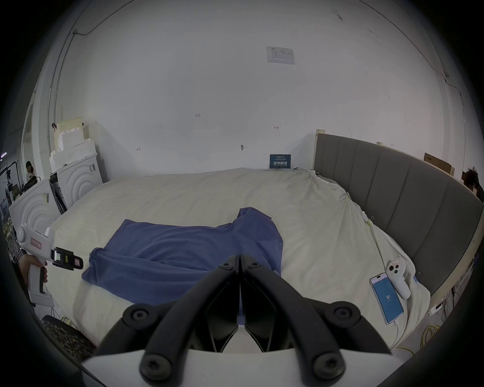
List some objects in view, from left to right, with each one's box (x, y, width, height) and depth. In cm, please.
- blue cloth: [82, 207, 201, 98]; 32.7 cm
- dark sign box: [269, 154, 22, 15]; 114.7 cm

